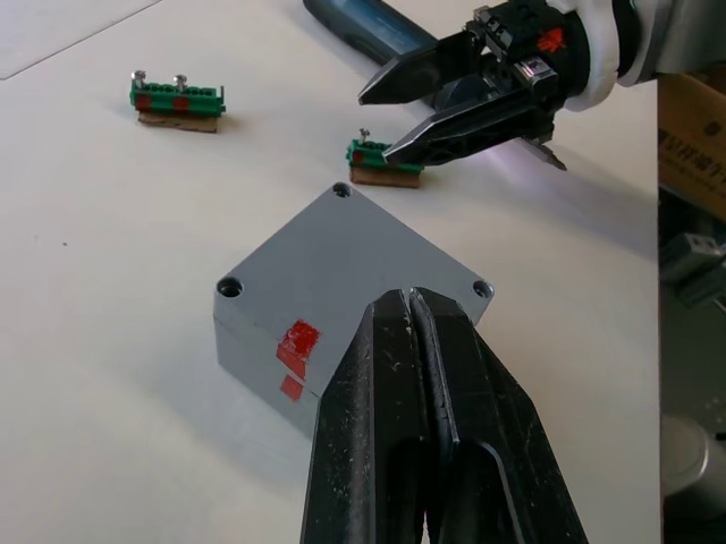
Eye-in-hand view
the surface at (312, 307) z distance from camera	14 cm
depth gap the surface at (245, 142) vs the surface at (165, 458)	10 cm
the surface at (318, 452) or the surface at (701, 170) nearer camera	the surface at (318, 452)
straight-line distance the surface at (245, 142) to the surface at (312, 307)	16 cm
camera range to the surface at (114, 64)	26 cm
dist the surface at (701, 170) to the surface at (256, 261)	131 cm
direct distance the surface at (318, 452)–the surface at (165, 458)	13 cm
